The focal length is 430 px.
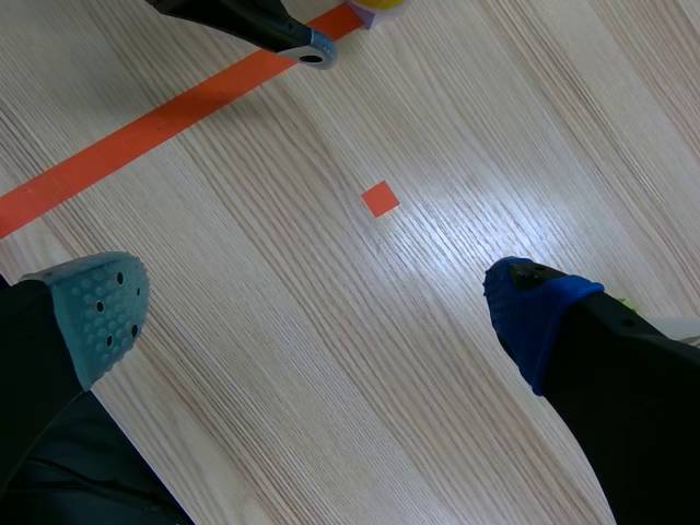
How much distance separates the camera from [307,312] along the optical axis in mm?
275

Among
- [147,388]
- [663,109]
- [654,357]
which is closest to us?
[654,357]

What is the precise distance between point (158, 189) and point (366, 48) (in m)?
0.172

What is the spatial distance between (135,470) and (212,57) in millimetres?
397

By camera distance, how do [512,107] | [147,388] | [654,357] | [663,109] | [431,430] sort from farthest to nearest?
[663,109], [512,107], [431,430], [147,388], [654,357]

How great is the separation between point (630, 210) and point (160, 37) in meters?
0.364

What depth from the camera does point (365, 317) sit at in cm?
28.3

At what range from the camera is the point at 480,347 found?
29.8 centimetres

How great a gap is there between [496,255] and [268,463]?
206 mm

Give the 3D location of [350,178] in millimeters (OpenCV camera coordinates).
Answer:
(-4, -55, 289)

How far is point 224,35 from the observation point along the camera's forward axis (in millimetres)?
280

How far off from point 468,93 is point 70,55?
264mm

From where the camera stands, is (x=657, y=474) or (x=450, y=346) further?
(x=450, y=346)

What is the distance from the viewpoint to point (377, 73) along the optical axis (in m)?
0.301

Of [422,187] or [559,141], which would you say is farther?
[559,141]

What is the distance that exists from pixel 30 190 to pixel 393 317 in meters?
0.233

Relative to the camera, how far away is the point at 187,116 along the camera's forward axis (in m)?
0.270

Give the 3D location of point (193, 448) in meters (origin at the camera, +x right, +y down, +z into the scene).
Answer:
(-0.098, 0.113, 0.254)

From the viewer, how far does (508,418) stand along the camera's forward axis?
29.8cm

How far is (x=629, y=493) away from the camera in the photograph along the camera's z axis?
0.069 m

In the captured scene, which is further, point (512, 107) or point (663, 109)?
point (663, 109)

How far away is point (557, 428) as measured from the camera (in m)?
0.305

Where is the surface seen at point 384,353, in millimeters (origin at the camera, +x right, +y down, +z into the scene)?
(18, 62, 284)
